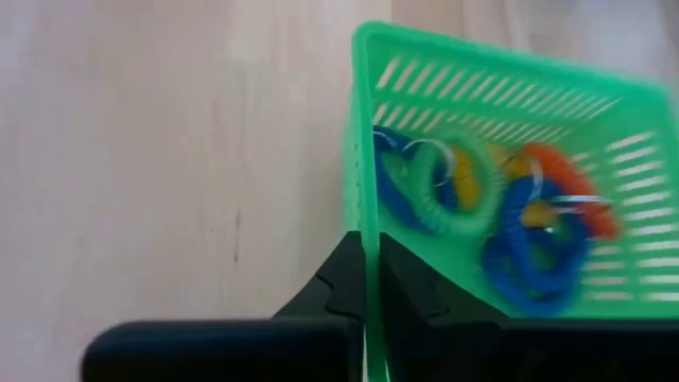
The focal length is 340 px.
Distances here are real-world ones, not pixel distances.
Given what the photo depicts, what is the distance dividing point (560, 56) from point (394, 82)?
0.16m

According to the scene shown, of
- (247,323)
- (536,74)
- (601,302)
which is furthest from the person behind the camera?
(601,302)

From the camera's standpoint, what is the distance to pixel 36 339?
131mm

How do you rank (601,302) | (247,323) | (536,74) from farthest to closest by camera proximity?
(601,302), (536,74), (247,323)

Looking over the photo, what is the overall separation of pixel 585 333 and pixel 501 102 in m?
0.14

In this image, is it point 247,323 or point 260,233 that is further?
point 260,233

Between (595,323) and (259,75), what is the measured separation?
0.582ft

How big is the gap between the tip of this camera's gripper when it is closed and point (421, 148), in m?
0.07

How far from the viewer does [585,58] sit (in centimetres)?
22.3

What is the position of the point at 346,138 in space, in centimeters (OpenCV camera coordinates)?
(0.4, -2.6, 17.8)

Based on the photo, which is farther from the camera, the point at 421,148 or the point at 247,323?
the point at 421,148

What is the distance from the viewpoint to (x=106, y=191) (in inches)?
5.97

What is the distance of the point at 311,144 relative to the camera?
174 mm

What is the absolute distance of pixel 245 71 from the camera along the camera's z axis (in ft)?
0.59

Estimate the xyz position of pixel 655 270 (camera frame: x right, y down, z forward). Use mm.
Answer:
(137, 35, 147)

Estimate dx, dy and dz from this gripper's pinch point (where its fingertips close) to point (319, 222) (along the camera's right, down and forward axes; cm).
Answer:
(-1.9, -0.3, 5.4)

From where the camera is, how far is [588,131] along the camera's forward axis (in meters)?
0.17

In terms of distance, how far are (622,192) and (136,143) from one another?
22.9 centimetres

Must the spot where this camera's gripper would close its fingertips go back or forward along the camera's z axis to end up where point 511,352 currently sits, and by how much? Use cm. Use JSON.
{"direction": "back", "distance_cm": 7.4}

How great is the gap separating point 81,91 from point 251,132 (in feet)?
0.27

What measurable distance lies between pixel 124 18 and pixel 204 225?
12.1 cm

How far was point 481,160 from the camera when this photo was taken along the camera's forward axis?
0.16 meters

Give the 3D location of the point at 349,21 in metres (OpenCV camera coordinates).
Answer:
(0.007, -0.098, 0.202)

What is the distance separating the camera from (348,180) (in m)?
0.17

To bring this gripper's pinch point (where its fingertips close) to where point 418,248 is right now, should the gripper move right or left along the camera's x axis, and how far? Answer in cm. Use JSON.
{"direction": "right", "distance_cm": 2.6}

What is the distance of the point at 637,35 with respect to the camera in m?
0.24
